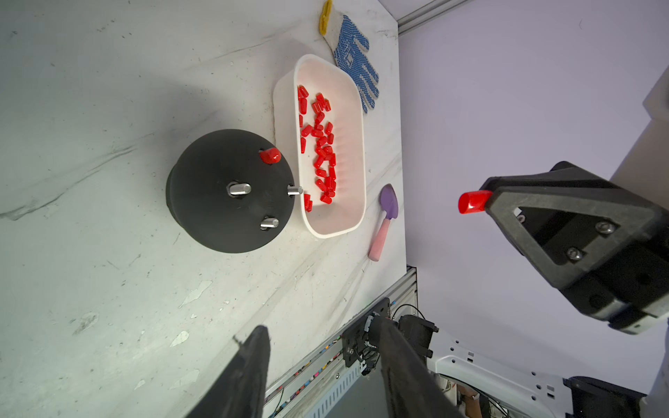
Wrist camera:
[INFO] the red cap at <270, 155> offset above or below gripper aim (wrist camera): 3.3 cm up
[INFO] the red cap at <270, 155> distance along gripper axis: 13.7 cm
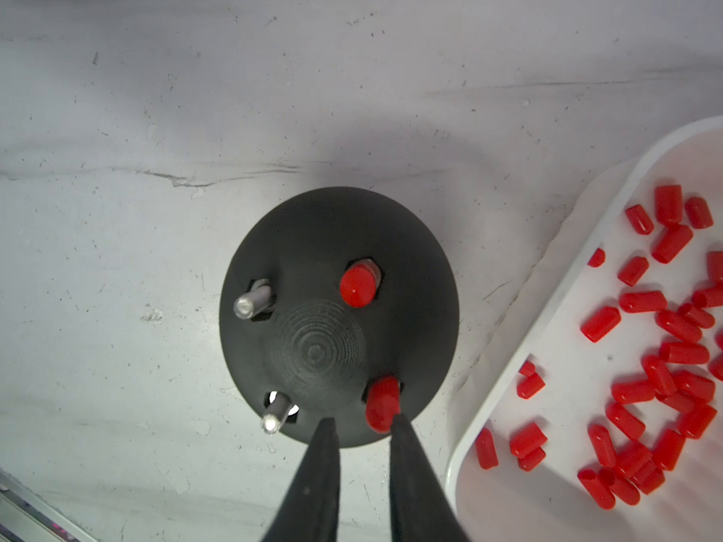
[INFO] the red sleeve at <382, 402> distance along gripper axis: 1.4 cm
